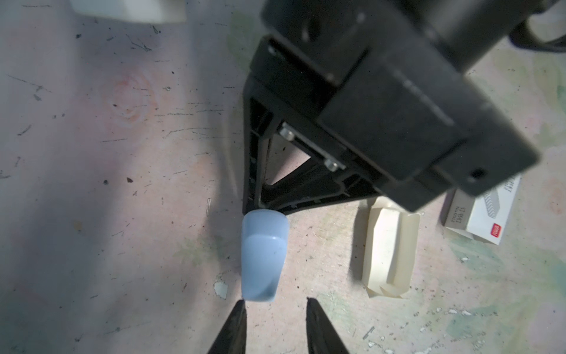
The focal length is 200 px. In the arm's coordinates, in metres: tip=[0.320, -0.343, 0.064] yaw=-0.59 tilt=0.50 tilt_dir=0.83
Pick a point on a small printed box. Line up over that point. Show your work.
Small printed box: pixel (478, 215)
Where the gripper would land: (267, 268)
Gap right in the picture ≈ 0.154 m
Gap up in the picture ≈ 0.037 m
Picture right, in the arm's axes = (cos(yaw), sin(yaw)) = (cos(-0.59), sin(-0.59)) = (0.831, -0.556)
Picture up, in the arm's axes = (-sin(yaw), cos(yaw)) = (0.556, 0.831)
Move = gap right · picture right + gap up · picture up = 0.154 · (0.831, -0.556) + 0.037 · (0.556, 0.831) = (0.149, -0.055) m
New position = tip + move = (0.320, -0.343) + (0.149, -0.055) = (0.469, -0.398) m
Distance to move = √(0.149² + (-0.055)²) = 0.159 m
Lined up before the move (within 0.02 m)? 0.159 ≥ 0.02, so no
